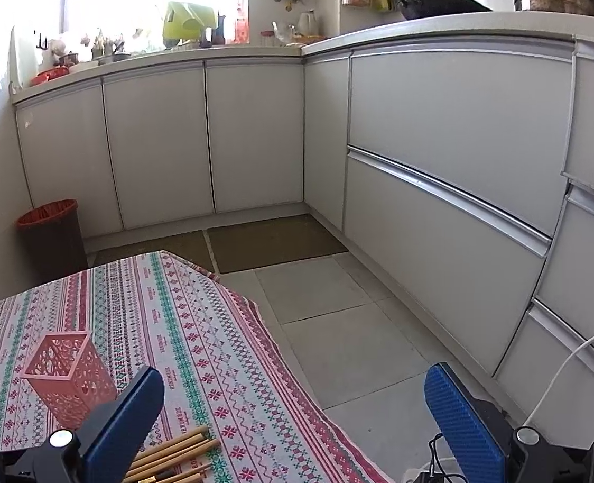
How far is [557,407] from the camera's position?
1.235 feet

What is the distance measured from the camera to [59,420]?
267 millimetres

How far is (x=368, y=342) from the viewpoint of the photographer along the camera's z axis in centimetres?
78.9

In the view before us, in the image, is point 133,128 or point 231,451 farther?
point 133,128

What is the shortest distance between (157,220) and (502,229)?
1.233 m

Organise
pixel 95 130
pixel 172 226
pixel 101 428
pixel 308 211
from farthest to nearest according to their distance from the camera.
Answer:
pixel 308 211 → pixel 172 226 → pixel 95 130 → pixel 101 428

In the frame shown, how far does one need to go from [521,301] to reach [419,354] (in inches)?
13.23

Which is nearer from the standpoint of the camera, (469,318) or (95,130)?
(469,318)

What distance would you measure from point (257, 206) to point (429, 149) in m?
0.887

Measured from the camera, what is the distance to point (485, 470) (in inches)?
2.29

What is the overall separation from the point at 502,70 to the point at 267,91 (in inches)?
37.82

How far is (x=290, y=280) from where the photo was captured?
1051 millimetres

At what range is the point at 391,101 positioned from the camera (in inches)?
29.88

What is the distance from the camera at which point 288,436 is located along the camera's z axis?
0.300m

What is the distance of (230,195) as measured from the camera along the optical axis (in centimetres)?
135.5

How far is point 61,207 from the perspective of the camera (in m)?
1.026

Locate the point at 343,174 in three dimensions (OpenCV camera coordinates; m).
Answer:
(0.155, -0.228, 1.079)

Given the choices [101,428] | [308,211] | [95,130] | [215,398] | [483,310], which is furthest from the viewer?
[308,211]

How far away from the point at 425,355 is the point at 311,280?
0.445 meters

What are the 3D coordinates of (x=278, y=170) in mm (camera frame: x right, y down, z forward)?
(-77, -307, 1378)

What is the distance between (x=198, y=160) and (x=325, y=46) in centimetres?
65.1

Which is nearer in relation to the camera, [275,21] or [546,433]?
[546,433]

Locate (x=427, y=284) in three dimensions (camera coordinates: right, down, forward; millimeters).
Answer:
(321, 100, 754)
